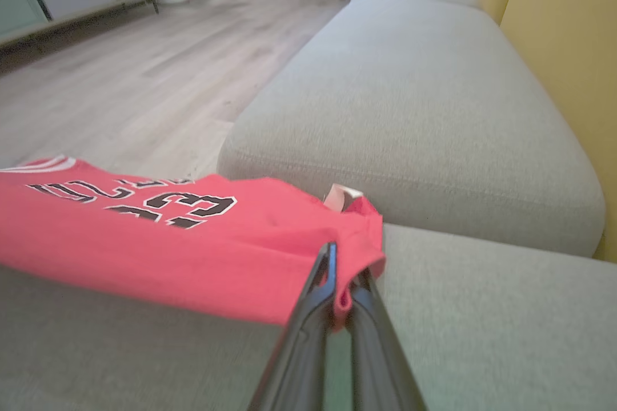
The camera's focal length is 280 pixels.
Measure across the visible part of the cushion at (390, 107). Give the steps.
Physical size ≈ 50.0 cm
Endpoints: (266, 86), (576, 139)
Apparent size = √((576 - 266)² + (139 - 86)²) = 314 px
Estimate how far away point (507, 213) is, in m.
0.343
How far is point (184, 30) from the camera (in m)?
1.888
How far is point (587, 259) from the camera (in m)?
0.263
